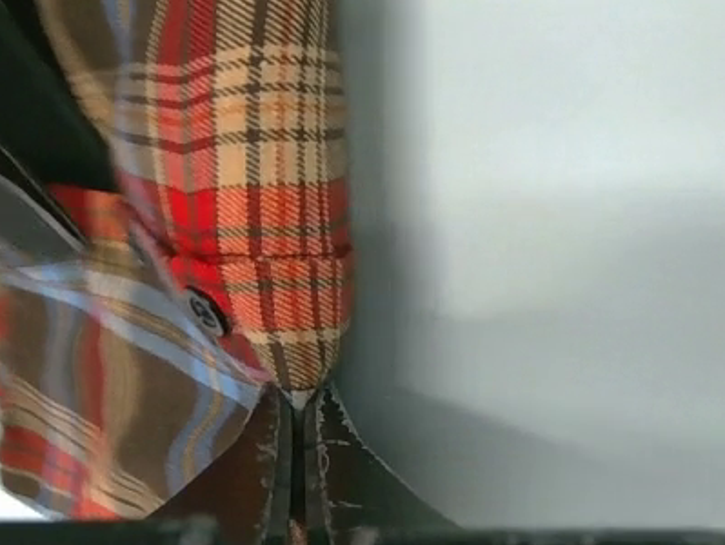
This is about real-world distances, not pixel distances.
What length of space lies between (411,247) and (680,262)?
5.8cm

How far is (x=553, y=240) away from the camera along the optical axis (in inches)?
5.42

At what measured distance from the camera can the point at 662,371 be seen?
12.7 cm

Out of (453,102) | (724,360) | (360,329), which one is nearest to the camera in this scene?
(724,360)

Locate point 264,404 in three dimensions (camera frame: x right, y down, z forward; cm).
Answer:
(-1.8, 2.4, 12.4)

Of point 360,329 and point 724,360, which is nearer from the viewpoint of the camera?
point 724,360

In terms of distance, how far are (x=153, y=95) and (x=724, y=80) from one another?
105 millimetres

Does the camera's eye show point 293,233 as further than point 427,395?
No

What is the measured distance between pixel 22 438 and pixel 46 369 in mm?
50

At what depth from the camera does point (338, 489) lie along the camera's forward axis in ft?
0.282

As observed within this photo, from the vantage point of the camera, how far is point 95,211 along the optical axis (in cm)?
19.5

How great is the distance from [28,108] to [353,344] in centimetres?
11.7

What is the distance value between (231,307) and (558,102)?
7.3cm

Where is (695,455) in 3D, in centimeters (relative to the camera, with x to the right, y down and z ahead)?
(5.9, 3.3, 12.6)

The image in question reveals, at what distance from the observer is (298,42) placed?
0.428ft

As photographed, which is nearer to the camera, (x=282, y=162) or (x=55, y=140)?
(x=282, y=162)

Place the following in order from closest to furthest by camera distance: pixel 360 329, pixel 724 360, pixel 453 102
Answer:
1. pixel 724 360
2. pixel 453 102
3. pixel 360 329

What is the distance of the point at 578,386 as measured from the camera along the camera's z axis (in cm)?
14.0

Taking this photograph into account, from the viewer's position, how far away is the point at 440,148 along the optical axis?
0.496ft

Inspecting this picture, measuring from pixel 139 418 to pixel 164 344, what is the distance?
0.027 meters

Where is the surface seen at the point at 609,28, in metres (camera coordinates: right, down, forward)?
(0.042, -0.041, 0.123)

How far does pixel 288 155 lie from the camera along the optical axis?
0.434ft

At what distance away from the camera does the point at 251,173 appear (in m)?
0.133
